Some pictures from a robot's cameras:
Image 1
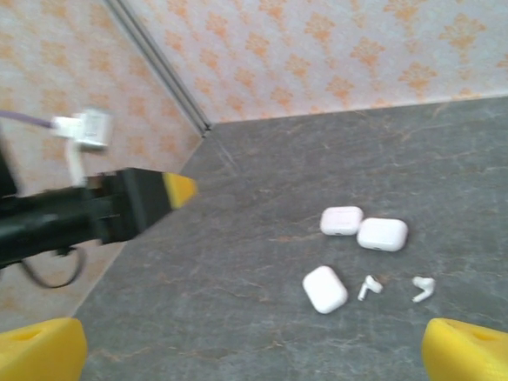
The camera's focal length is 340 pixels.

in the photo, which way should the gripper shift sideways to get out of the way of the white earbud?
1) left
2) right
1

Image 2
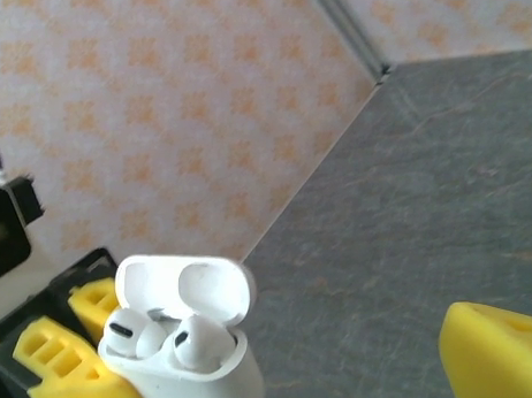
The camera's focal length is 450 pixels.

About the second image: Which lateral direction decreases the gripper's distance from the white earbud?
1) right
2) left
2

